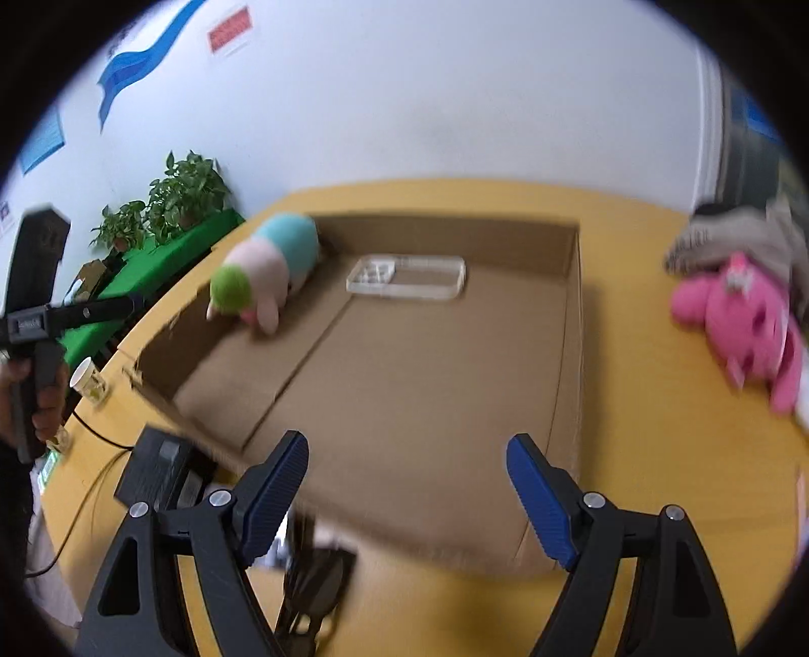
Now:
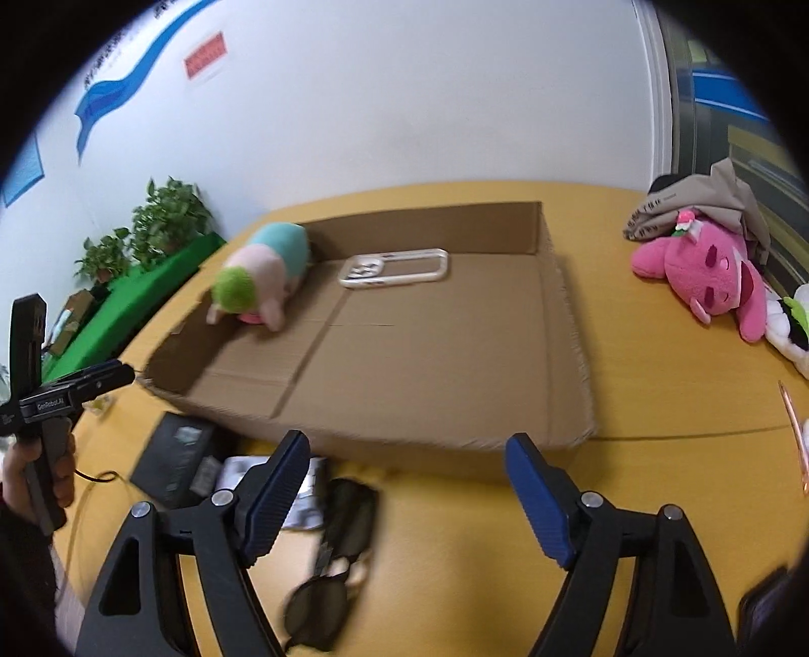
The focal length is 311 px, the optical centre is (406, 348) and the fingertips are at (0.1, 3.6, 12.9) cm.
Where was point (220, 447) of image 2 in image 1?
[198, 469]
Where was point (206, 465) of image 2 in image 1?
[191, 482]
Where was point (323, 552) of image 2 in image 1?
[290, 608]
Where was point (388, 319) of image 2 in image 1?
[392, 338]
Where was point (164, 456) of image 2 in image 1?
[145, 474]
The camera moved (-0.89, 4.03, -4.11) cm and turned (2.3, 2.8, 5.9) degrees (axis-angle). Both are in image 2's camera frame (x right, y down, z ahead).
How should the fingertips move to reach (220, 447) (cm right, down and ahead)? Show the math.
Same point in image 1: (198, 469)
Lens distortion: too large to triangulate
Depth ≈ 24.4 cm
Right of the camera ≈ -17.6 cm
Down from the camera ≈ 9.3 cm
Offset = (right, down, depth) - fingertips = (-17.6, 9.3, 24.4) - (0.1, 3.6, 12.9) = (-17.7, 5.7, 11.5) cm
Would closing now pinch that exact spot? no
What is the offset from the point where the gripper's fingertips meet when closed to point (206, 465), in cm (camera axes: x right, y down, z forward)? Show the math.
Same point in image 1: (191, 482)
Lens distortion: too large to triangulate
Depth ≈ 22.2 cm
Right of the camera ≈ -17.9 cm
Down from the camera ≈ 10.5 cm
Offset = (right, down, depth) - fingertips = (-17.9, 10.5, 22.2) - (0.1, 3.6, 12.9) = (-18.0, 6.9, 9.3) cm
Would closing now pinch that exact spot? no
